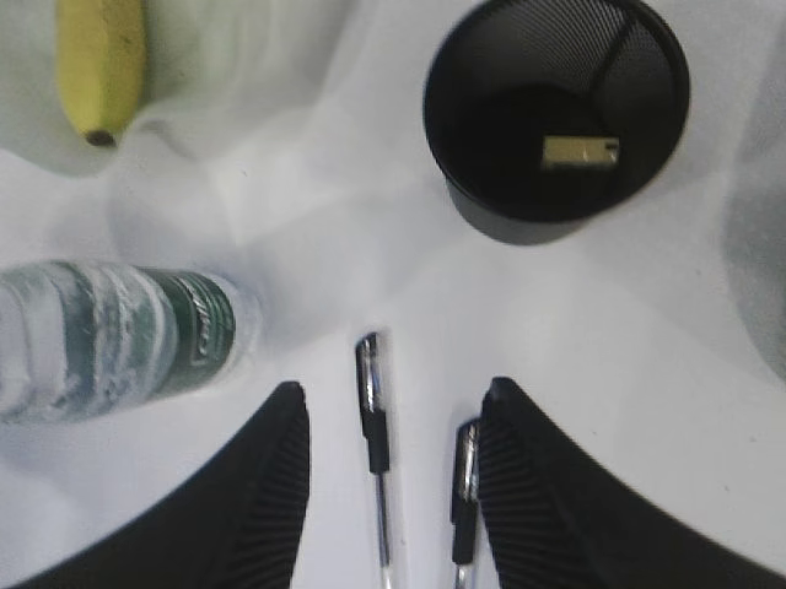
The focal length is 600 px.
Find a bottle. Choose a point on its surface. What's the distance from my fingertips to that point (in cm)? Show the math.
Where the fingertips would meet: pixel (389, 397), depth ≈ 12.1 cm
Bottle: pixel (123, 336), depth ≈ 20.5 cm
Forward = object depth - fingertip depth = 20.5 - 12.1 = 8.4 cm
Right of the fingertips ≈ -9.1 cm
Down from the fingertips ≈ -0.3 cm
Straight-line distance = √(forward² + right² + down²) = √(8.4² + (-9.1)² + (-0.3)²) = 12.4 cm
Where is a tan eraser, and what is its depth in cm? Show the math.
Pixel: (580, 151)
Opposite edges: (543, 152), (618, 152)
Apparent size = 618 - 543 = 75 px
Actual size ≈ 3.1 cm
Distance from the camera = focal length · actual size / apparent size = 600 · 3.1 / 75 = 24.8 cm
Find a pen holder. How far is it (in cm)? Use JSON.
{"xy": [554, 117], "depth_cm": 28.5}
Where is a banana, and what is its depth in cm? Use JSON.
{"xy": [102, 60], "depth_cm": 28.5}
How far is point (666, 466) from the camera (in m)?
0.28
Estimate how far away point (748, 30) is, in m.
0.28
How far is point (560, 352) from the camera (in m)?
0.28
